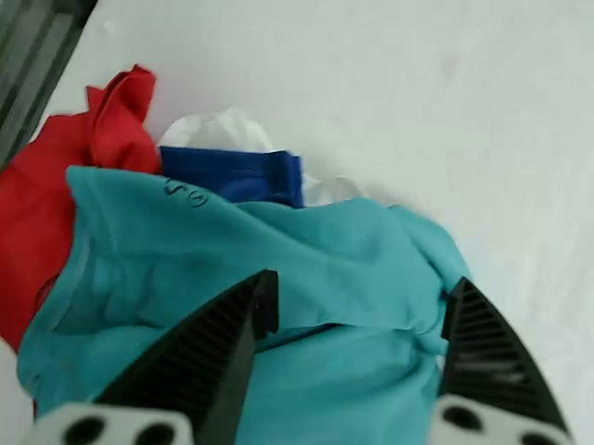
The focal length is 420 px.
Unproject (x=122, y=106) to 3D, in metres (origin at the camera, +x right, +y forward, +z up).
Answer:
(-0.115, 0.277, 0.075)

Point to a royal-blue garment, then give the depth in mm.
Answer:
(233, 171), 250 mm

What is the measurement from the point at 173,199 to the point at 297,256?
0.070 metres

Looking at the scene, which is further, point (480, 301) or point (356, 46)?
point (356, 46)

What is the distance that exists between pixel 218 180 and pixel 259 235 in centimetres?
7.3

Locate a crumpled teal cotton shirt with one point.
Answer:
(283,277)

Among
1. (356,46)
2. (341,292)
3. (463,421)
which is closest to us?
(463,421)

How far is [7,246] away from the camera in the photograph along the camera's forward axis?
0.271 meters

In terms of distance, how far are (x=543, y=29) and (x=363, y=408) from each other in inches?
10.19

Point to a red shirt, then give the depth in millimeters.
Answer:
(56, 185), 269 millimeters

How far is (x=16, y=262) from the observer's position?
271 mm

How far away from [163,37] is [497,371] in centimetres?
33.5

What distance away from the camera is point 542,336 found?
24.8 cm

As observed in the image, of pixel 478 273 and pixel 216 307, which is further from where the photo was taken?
pixel 478 273

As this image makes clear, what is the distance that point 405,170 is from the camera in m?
0.278

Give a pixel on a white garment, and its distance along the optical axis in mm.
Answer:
(218, 133), 261 mm

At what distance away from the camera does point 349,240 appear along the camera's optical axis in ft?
0.635

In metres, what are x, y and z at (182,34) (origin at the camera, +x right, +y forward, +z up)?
(-0.090, 0.328, 0.145)

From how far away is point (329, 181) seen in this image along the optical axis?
24.9cm

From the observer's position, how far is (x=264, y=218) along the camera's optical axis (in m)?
0.205

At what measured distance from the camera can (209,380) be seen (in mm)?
89
